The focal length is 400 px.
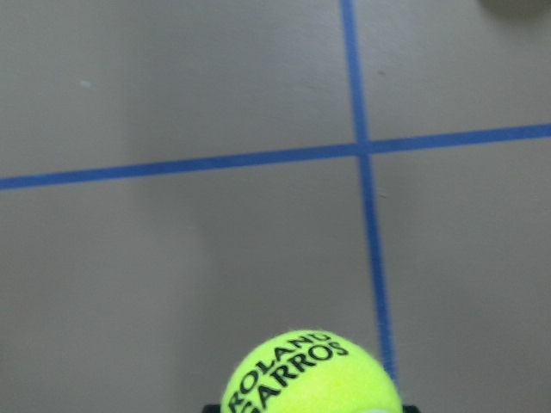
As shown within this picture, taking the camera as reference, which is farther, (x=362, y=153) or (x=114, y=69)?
(x=114, y=69)

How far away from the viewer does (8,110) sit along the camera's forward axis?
38.7 cm

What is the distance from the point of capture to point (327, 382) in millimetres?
135

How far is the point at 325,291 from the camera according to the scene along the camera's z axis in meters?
0.355

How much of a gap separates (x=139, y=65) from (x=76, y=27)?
75 mm

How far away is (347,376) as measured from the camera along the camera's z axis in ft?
0.452

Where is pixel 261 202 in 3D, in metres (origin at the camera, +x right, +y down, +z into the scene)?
(-0.013, -0.002, 0.362)

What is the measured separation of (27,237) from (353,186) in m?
0.312

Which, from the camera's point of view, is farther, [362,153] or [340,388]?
[362,153]

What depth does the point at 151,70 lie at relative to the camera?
37.6cm

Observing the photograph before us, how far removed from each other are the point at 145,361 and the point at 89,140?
21.5cm

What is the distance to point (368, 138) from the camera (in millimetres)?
356

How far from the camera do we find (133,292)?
37.0 centimetres

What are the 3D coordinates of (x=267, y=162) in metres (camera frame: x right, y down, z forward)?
(-0.008, -0.039, 0.363)

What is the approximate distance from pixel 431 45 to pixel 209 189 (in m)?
0.238

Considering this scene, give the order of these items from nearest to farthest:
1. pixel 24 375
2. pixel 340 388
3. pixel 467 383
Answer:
1. pixel 340 388
2. pixel 467 383
3. pixel 24 375

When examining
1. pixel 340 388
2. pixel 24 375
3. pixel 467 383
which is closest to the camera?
pixel 340 388

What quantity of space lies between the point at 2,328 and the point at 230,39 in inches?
13.83

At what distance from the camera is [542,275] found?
1.118 ft

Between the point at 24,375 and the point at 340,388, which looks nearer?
the point at 340,388

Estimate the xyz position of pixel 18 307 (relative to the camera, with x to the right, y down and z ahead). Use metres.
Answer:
(-0.247, 0.099, 0.380)

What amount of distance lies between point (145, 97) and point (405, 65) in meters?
0.241

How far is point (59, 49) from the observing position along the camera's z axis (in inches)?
15.12
